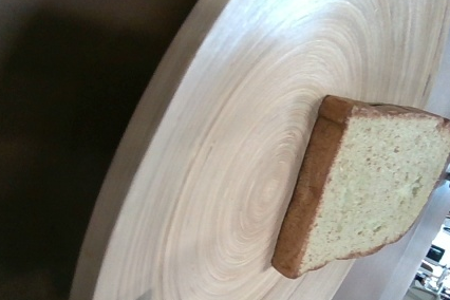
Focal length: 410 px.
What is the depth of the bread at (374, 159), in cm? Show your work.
Real size ≈ 10.8 cm
Edges: (343, 258), (392, 105)
Size in the image = √((392 - 343)² + (258 - 105)²) = 161 px
Distance = focal length × real size / size in the image = 410 × 10.8 / 161 = 27.5 cm
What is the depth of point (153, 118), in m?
0.090
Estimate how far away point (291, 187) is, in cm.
24.5
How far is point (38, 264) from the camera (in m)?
0.145
